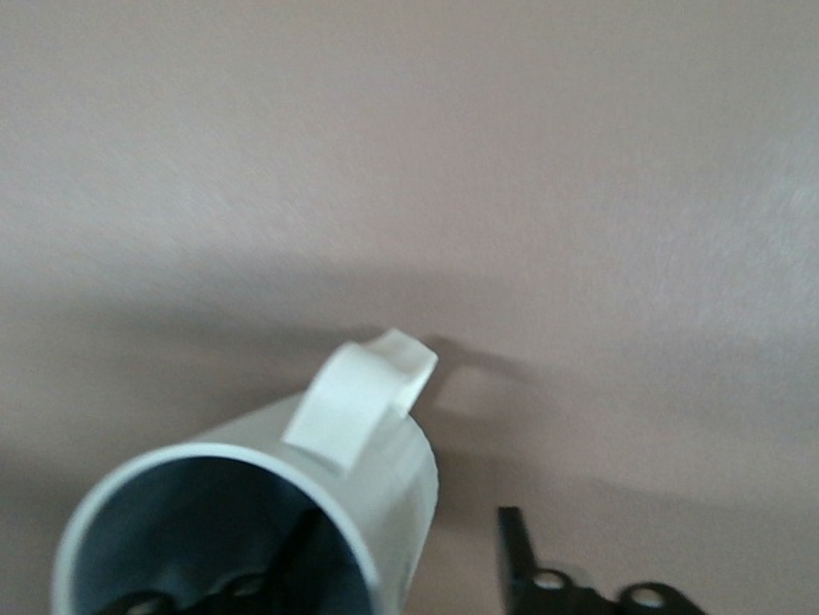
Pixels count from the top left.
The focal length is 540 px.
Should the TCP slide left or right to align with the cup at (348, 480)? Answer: left
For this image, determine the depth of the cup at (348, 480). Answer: 13.3 centimeters
